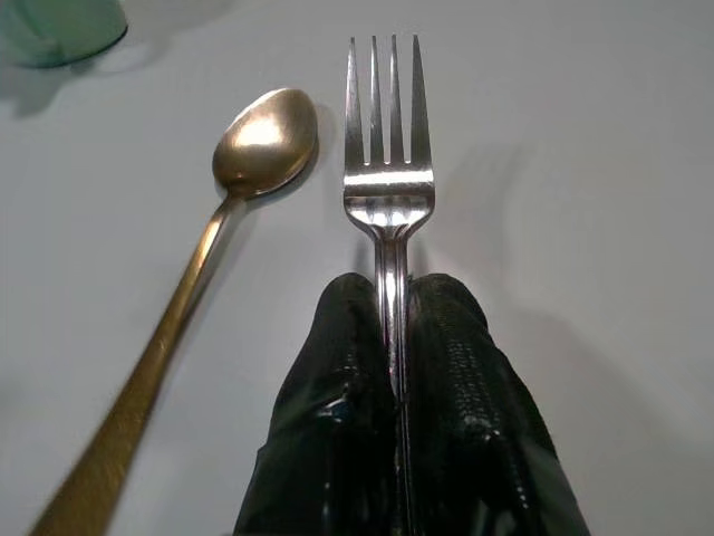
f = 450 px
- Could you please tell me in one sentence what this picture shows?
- The picture shows a silver fork between two dark gripper fingers, with a gold-coloured spoon lying beside it on a pale surface.
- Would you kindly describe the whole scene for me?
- Two black, textured gripper fingers reach in from the bottom of the view, with a silver four-pronged fork between them. To the left, a gold-coloured spoon lies on a plain, pale surface. Part of a light green, cup-like object can be seen in the top left corner, and soft shadows fall across the surface.
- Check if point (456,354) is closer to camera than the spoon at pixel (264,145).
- yes
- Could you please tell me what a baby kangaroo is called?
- A joey.
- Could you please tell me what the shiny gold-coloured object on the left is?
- It is a spoon.
